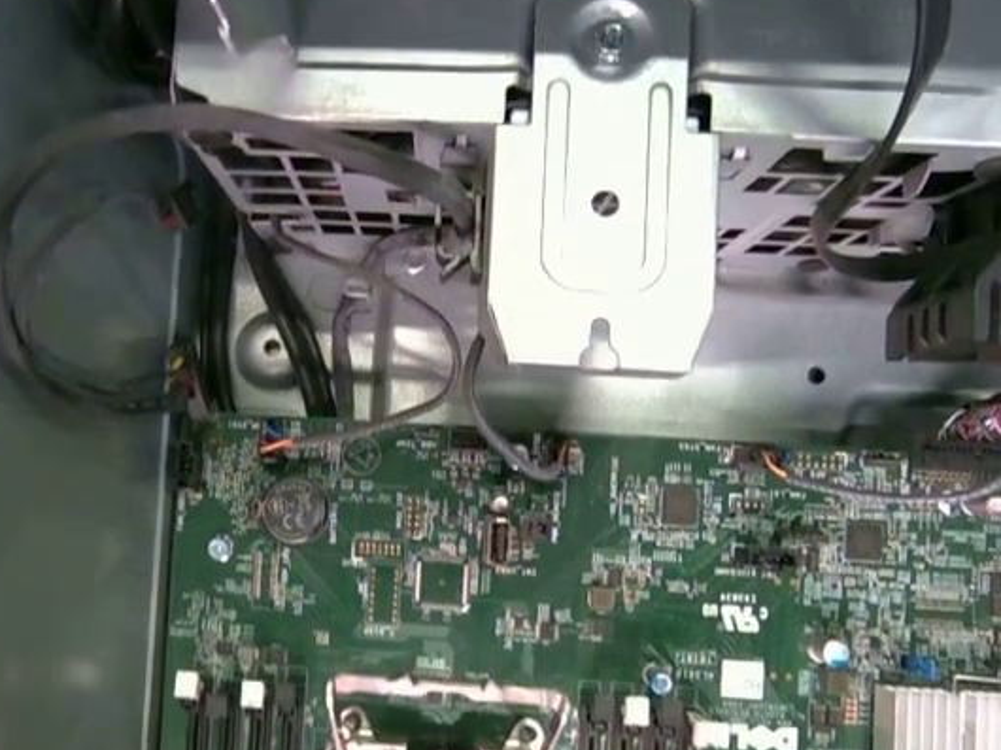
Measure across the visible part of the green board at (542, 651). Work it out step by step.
Physical size ≈ 24.7 cm
Opposite edges: (169, 626), (945, 678)
Apparent size = √((945 − 169)² + (678 − 626)²) = 778 px
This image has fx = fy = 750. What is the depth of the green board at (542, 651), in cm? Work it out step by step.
Distance = focal length × physical size ÷ apparent size = 750 × 24.7 ÷ 778 = 23.8 cm
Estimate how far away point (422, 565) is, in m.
0.241
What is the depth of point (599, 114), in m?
0.160
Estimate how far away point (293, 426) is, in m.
0.245
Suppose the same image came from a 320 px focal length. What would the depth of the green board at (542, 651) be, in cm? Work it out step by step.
Distance = focal length × physical size ÷ apparent size = 320 × 24.7 ÷ 778 = 10.2 cm
